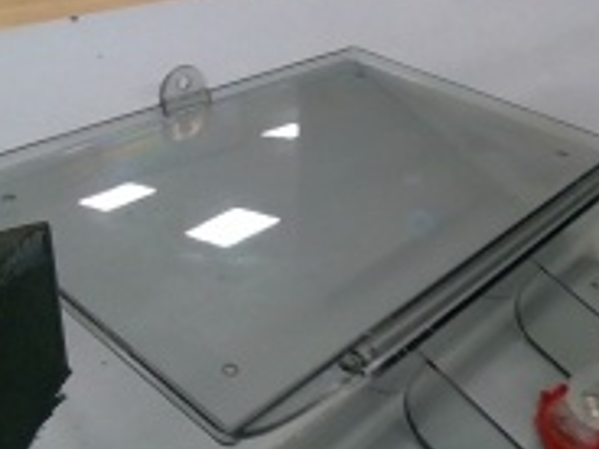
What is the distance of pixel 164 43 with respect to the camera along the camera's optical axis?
27.9cm

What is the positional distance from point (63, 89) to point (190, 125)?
1.74 inches

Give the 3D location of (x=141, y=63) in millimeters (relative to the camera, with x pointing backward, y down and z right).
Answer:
(-266, -60, -59)

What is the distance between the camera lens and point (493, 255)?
176mm

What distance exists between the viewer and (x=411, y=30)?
0.348 m

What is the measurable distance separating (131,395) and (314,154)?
11.7 cm

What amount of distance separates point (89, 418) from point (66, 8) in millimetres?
215

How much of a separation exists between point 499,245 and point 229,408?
87 millimetres

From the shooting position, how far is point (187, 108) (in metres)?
0.255

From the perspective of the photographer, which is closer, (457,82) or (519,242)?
(519,242)

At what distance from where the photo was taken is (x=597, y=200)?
0.208m

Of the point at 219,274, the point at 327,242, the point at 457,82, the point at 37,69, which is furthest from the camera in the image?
the point at 457,82

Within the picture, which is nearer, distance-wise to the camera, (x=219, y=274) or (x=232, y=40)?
(x=219, y=274)

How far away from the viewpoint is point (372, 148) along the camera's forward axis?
10.50 inches

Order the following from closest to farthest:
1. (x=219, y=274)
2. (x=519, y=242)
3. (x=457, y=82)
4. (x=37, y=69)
(x=519, y=242)
(x=219, y=274)
(x=37, y=69)
(x=457, y=82)

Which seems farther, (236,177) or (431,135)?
(431,135)

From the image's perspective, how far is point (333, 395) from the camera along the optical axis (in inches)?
5.26

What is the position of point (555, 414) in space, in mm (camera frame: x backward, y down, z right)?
(-195, 53, 72)

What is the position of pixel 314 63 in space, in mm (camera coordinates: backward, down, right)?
(-297, -67, 6)

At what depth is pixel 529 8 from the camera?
1.340ft

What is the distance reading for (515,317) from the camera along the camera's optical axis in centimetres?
22.5

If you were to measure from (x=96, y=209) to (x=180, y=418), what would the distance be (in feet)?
0.234

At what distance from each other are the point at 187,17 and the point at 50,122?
0.301 feet
